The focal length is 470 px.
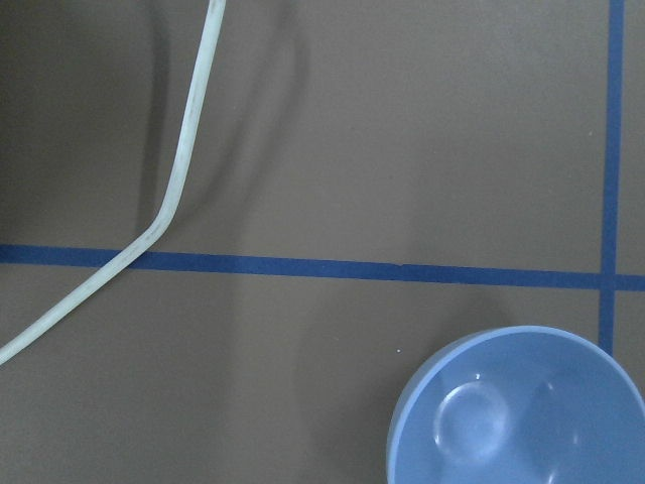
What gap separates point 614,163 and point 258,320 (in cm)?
23.7

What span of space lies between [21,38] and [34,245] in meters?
0.110

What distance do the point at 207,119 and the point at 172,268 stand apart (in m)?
0.084

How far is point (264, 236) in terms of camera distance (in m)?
0.262

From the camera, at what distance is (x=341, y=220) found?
0.268 metres

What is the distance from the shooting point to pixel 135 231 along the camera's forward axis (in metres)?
0.254

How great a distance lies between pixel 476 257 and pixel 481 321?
0.125 feet

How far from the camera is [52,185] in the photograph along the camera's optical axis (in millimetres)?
248

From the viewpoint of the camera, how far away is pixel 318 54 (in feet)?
0.871

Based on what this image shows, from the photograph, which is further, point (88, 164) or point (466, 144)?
point (466, 144)

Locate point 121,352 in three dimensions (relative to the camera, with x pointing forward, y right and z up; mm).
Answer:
(253, -109, -59)

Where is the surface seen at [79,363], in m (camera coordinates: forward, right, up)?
(0.250, -0.130, -0.064)

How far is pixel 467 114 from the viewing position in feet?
0.909

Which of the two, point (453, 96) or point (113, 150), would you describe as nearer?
point (113, 150)

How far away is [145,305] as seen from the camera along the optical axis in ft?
0.834

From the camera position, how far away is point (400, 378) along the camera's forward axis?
274 mm

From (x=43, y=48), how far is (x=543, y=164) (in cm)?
29.0

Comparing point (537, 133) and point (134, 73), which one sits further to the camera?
point (537, 133)

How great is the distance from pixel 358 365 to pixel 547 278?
127mm

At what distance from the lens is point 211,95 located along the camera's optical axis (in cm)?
25.8

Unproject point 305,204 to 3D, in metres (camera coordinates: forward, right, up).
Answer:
(0.265, -0.009, 0.023)
